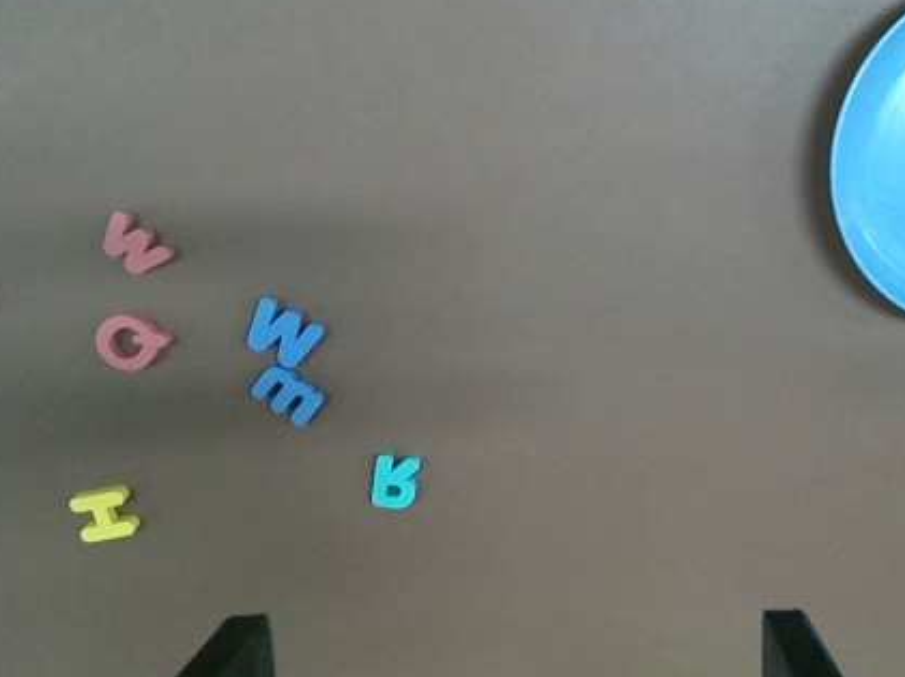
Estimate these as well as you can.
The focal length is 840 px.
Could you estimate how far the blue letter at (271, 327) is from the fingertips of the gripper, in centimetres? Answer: 35.1
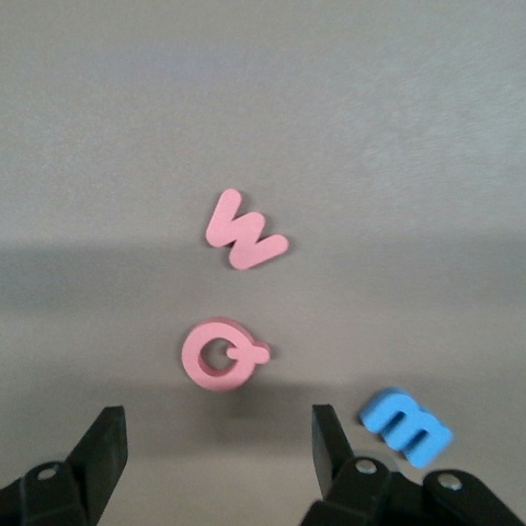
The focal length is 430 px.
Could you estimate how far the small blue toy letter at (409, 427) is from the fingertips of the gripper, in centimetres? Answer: 9.3
